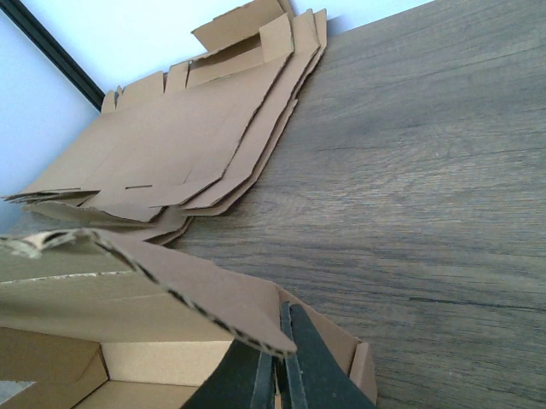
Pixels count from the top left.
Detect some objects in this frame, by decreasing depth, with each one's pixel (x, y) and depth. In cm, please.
- flattened cardboard box: [152, 146]; 50.9 cm
- flattened cardboard box: [95, 319]; 15.0 cm

